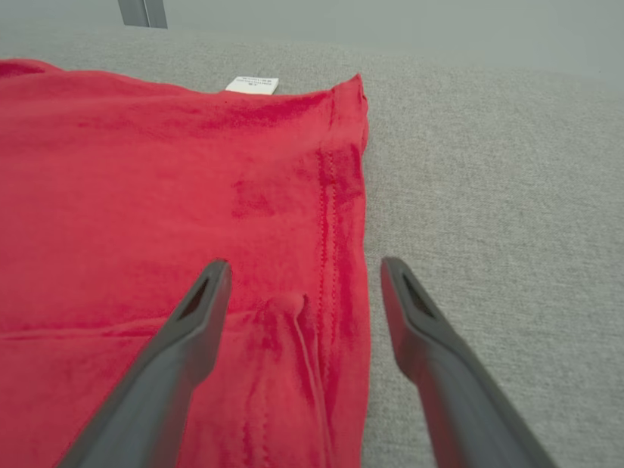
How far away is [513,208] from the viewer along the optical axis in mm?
180

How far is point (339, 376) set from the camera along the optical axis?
110mm

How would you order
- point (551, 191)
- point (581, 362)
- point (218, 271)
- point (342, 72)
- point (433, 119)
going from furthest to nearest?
point (342, 72), point (433, 119), point (551, 191), point (581, 362), point (218, 271)

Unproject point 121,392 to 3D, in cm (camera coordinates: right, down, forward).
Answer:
(-3.3, 2.8, 6.2)

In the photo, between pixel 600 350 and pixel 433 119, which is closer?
pixel 600 350

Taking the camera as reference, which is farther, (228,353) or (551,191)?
(551,191)

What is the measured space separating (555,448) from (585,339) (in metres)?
0.04

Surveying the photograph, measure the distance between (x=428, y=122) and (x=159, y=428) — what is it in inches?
8.39

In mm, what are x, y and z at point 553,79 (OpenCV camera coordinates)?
(189, -122, 301)

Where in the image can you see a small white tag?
(252, 85)

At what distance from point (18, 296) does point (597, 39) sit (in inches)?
31.43

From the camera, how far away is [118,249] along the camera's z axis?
0.14 metres

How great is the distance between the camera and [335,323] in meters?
0.12

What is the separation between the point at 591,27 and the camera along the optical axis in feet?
1.93

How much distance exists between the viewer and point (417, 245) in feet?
0.52

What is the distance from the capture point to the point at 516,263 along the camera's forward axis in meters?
0.16

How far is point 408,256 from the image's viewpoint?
0.15 metres

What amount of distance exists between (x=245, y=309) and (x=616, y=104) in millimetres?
316
